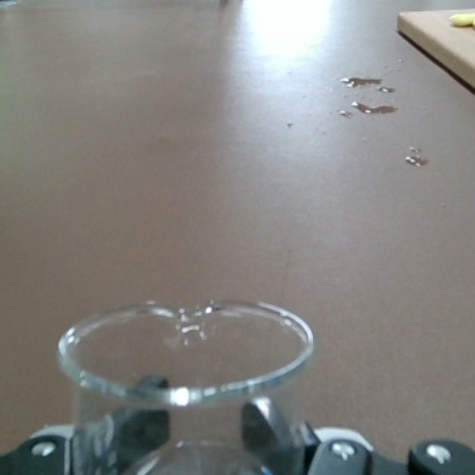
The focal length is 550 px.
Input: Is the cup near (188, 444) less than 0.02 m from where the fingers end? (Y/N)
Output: N.
